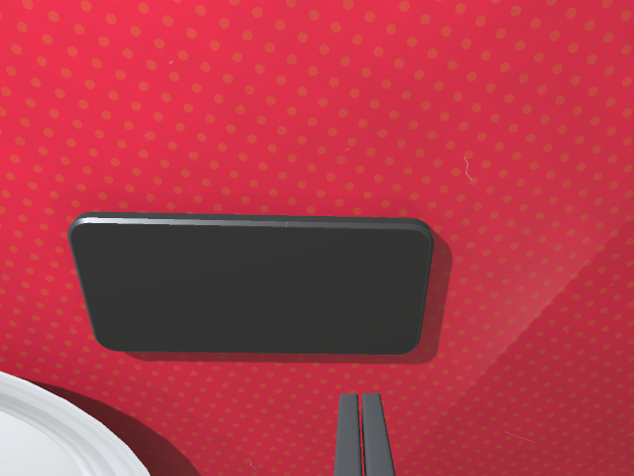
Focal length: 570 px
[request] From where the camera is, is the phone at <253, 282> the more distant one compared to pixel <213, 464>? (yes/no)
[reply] No
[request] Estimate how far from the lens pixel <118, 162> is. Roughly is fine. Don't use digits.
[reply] Twenty-three centimetres
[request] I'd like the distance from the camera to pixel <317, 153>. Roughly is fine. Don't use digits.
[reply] Twenty-three centimetres
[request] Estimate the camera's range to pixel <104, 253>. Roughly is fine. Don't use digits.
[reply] Twenty-four centimetres
